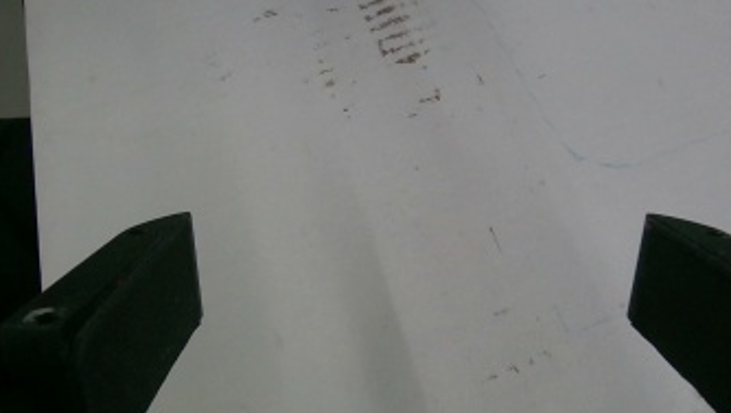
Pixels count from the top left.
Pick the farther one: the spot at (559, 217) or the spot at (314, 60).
the spot at (314, 60)
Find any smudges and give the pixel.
(395, 31)
